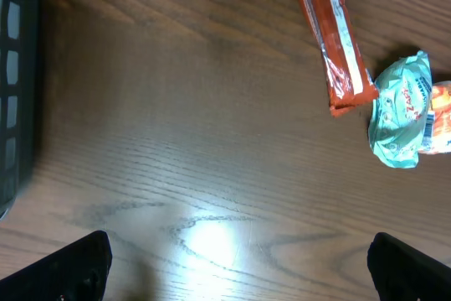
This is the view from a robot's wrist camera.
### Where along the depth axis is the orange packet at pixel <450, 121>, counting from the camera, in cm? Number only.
27.7

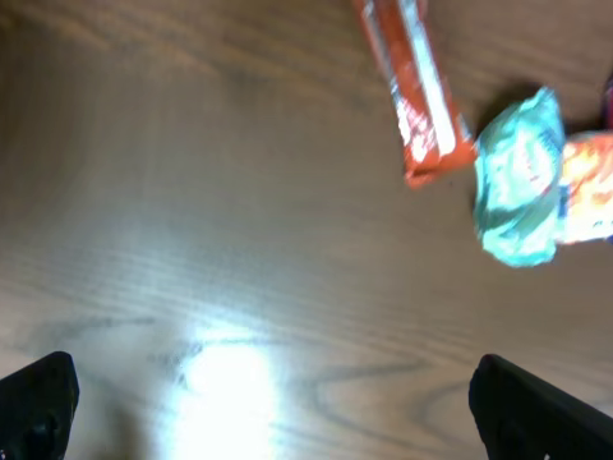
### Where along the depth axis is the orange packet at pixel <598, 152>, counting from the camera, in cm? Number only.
27.7

